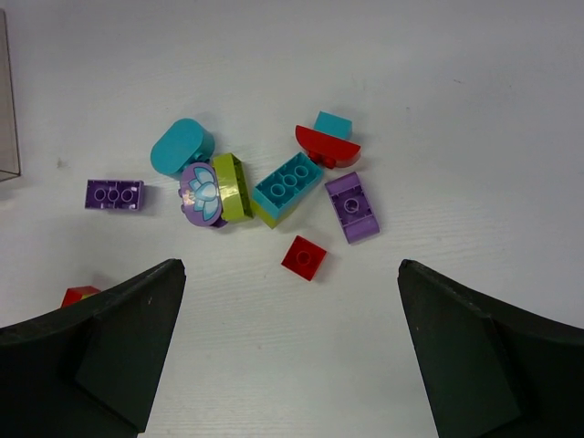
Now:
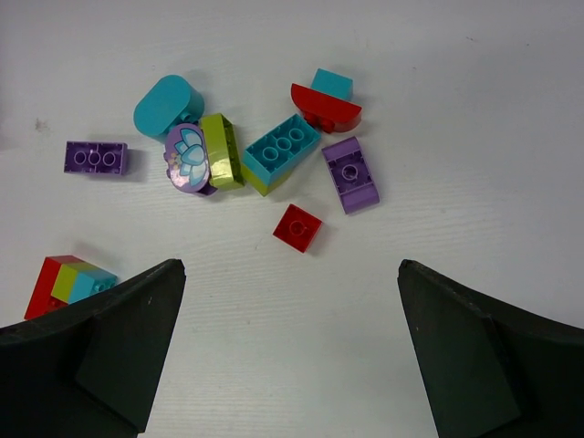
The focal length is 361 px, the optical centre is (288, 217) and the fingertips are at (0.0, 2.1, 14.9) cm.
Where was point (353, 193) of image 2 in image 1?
[355, 224]
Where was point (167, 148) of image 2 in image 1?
[181, 185]
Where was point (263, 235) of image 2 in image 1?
[271, 265]
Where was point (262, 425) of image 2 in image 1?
out of view
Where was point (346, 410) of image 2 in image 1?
[353, 428]
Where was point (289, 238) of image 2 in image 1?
[296, 267]
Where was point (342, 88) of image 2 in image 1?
[342, 128]
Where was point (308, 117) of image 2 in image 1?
[312, 155]
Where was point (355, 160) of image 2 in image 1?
[356, 193]
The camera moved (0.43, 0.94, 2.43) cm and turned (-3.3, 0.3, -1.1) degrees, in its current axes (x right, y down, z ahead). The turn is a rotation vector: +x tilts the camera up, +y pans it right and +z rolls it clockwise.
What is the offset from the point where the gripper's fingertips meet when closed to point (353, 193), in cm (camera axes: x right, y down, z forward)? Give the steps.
Same point in image 1: (355, 224)
Lens distortion: small, but the parallax is too slight for a reliable depth
Depth by eye ≈ 30.2 cm
Right of the camera = (x − centre x) × depth / focal length = (353 − 288) × 30.2 / 361 = 5.4 cm
Down from the camera = (y − centre y) × depth / focal length = (193 − 217) × 30.2 / 361 = -2.0 cm
From the fingertips = (right, down, depth) − fingertips = (5.4, -2.0, 30.2) − (0.0, 2.1, 14.9) = (5.4, -4.1, 15.3) cm
Between the fingers? no
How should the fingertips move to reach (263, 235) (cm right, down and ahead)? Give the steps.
Same point in image 1: (271, 265)
Lens distortion: small
Corrected for the turn = (271, 265) rotated by (3.3, -0.3, 1.1) degrees = (268, 244)
Disparity in y = 244 − 235 = 9 px, too small to triangulate
Depth by eye ≈ 33.2 cm
Right of the camera = (x − centre x) × depth / focal length = (263 − 288) × 33.2 / 361 = -2.3 cm
Down from the camera = (y − centre y) × depth / focal length = (235 − 217) × 33.2 / 361 = 1.7 cm
From the fingertips = (right, down, depth) − fingertips = (-2.3, 1.7, 33.2) − (0.0, 2.1, 14.9) = (-2.3, -0.4, 18.3) cm
Between the fingers? no
